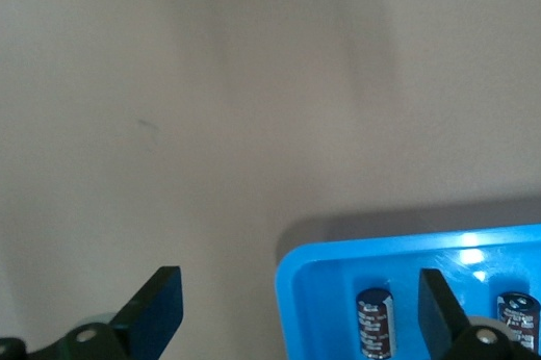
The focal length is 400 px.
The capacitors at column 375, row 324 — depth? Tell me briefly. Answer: About 12.1 inches.
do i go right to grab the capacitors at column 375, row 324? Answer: yes
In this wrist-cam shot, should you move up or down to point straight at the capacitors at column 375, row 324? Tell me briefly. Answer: Down from the camera's view.
